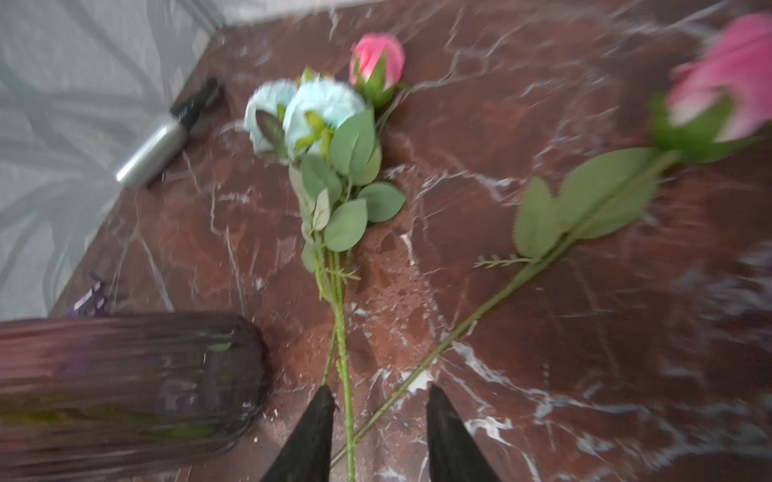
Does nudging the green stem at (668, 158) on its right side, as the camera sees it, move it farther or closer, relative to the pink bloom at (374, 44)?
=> closer
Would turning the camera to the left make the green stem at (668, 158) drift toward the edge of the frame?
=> yes
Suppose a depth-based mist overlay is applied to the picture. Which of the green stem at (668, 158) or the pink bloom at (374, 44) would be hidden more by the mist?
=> the pink bloom
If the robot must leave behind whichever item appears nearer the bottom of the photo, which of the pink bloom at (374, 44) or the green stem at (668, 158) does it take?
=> the pink bloom
